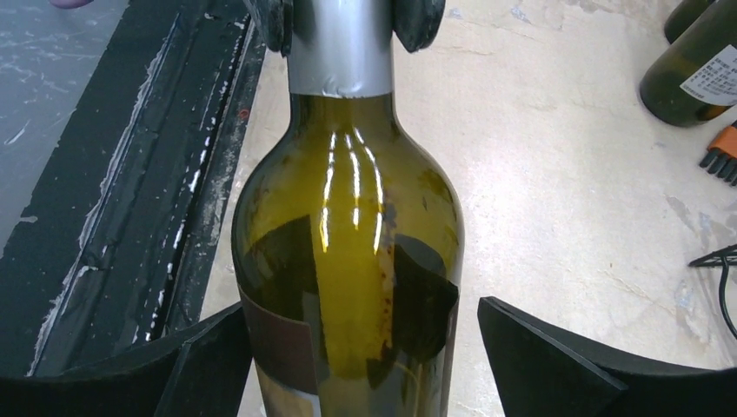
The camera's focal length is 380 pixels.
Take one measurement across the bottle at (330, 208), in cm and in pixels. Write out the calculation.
Actual size ≈ 6.2 cm
Opposite edges: (236, 208), (459, 208)
Apparent size = 459 - 236 = 223 px
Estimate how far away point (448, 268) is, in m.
0.10
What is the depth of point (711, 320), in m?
0.28
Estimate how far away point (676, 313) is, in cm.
28.1
